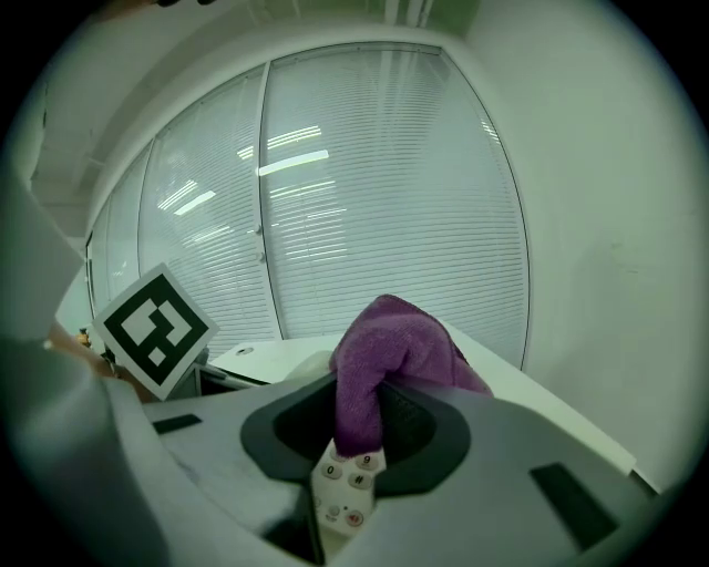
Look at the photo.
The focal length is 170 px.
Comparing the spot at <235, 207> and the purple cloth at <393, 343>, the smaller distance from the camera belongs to the purple cloth at <393, 343>.
